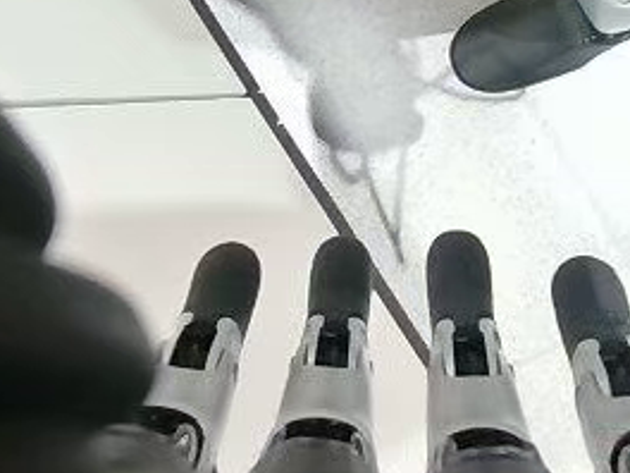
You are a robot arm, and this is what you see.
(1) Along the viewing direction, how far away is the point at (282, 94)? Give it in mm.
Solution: 555 mm
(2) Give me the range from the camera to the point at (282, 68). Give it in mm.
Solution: 555 mm
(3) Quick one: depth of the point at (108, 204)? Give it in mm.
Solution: 301 mm
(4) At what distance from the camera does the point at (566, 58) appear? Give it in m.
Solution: 0.455 m
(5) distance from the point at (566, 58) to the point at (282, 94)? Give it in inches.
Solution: 8.3 in
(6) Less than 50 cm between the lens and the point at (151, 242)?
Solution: Yep
